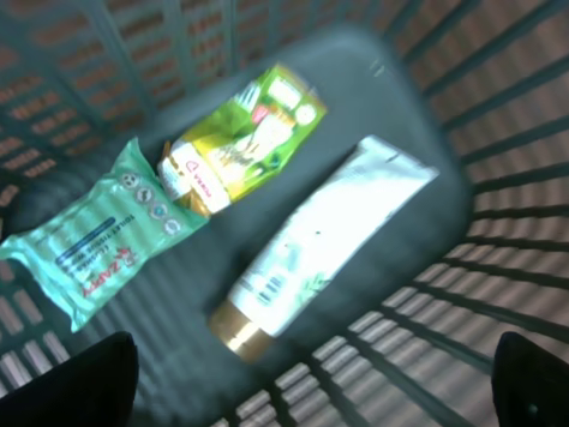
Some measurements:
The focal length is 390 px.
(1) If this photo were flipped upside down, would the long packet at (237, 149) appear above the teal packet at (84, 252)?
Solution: no
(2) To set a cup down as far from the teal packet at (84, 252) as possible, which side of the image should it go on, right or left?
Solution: right
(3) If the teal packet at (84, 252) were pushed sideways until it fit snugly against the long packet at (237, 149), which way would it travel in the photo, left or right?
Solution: right
